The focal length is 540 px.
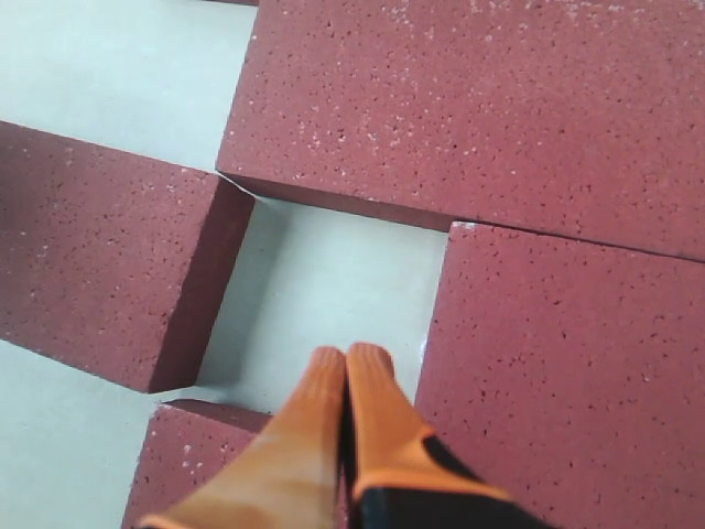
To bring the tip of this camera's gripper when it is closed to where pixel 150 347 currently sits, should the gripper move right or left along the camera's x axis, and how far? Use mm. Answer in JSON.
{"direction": "left", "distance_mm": 104}

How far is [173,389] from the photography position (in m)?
0.300

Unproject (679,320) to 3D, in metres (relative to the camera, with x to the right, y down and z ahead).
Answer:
(0.135, 0.033, 0.226)

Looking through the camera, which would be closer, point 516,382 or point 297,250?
point 516,382

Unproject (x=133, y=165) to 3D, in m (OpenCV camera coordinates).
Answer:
(-0.122, -0.042, 0.307)

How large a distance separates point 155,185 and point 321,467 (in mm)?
259

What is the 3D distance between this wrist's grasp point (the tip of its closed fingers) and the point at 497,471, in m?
0.145

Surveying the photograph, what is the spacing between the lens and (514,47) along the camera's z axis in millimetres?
263

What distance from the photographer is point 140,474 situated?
266 millimetres

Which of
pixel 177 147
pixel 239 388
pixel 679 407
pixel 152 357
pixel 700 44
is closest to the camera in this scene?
pixel 679 407

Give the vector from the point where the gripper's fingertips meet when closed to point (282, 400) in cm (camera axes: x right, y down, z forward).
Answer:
(-3.8, 5.9, 18.9)

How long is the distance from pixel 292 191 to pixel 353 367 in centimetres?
20.2

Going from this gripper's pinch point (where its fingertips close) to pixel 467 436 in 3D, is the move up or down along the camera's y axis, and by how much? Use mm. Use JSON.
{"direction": "down", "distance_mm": 54}

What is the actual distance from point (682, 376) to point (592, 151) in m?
0.101

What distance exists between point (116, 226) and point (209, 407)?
11.2 cm

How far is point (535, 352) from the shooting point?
0.778 ft

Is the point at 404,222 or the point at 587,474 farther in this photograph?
the point at 404,222

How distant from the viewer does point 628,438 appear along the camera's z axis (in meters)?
0.223

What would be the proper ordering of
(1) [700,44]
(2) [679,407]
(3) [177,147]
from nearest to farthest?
(2) [679,407] < (1) [700,44] < (3) [177,147]

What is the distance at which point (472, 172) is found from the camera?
258mm

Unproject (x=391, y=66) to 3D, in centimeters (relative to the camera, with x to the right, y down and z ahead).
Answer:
(2.1, -8.9, 27.8)

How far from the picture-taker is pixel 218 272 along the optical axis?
316mm

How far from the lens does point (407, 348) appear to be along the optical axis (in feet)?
0.985

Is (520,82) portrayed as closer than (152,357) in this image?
Yes

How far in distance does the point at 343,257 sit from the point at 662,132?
171 mm

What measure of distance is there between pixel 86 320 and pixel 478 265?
0.209 metres

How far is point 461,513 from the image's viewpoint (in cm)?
6.2
